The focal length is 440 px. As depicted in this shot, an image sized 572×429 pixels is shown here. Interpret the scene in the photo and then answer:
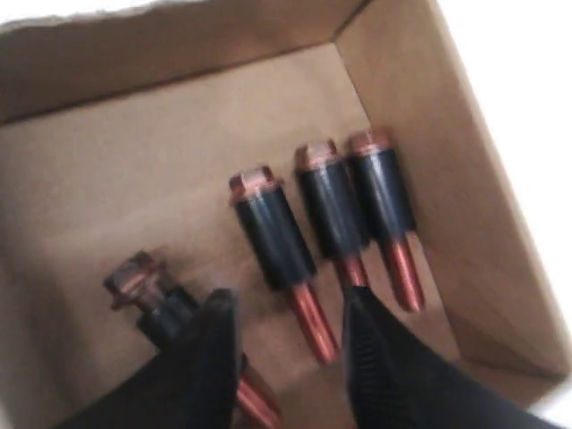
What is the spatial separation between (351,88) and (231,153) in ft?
0.191

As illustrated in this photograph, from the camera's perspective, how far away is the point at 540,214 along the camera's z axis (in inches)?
8.24

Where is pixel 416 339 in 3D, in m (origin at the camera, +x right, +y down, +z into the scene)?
(0.025, 0.028, 0.086)

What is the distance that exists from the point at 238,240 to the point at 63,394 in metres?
0.069

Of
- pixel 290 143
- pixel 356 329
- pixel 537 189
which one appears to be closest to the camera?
pixel 356 329

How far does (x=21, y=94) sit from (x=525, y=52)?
216mm

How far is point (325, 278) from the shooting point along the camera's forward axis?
0.167 metres

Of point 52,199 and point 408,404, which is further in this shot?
point 52,199

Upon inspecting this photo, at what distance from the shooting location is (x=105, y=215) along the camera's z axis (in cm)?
14.2

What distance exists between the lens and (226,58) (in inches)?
6.13

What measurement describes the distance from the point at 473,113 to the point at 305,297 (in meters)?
0.081

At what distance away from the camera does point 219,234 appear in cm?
15.4

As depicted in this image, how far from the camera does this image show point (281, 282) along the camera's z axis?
149 millimetres

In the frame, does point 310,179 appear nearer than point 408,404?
No

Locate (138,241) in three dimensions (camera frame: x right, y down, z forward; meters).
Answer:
(-0.048, 0.015, 0.144)

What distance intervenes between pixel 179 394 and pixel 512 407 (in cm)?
4.9

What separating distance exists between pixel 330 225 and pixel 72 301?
0.285 ft

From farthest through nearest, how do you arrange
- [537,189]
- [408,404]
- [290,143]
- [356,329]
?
[537,189] > [290,143] > [356,329] > [408,404]

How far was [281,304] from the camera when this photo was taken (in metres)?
0.158

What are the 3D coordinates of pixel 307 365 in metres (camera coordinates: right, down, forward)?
(0.008, 0.061, 0.159)

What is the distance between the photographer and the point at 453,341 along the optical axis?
18.6 centimetres

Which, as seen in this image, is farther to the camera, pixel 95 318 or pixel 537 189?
pixel 537 189

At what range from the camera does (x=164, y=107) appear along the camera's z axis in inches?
6.00
